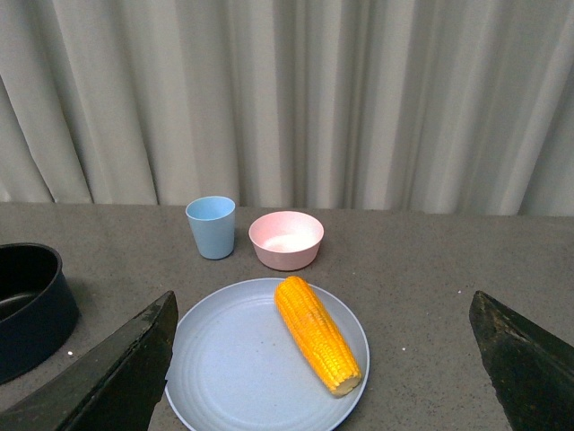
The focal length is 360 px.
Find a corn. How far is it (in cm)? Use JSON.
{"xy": [321, 343], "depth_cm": 37.7}
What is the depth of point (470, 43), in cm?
56.9
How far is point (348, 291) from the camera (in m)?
0.515
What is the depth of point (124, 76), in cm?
62.3
